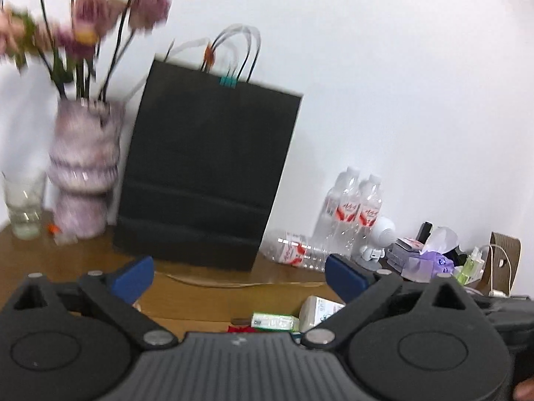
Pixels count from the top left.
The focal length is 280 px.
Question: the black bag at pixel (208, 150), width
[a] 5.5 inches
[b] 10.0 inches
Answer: [b] 10.0 inches

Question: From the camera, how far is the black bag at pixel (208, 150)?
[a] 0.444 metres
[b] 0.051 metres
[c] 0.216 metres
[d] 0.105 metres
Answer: [a] 0.444 metres

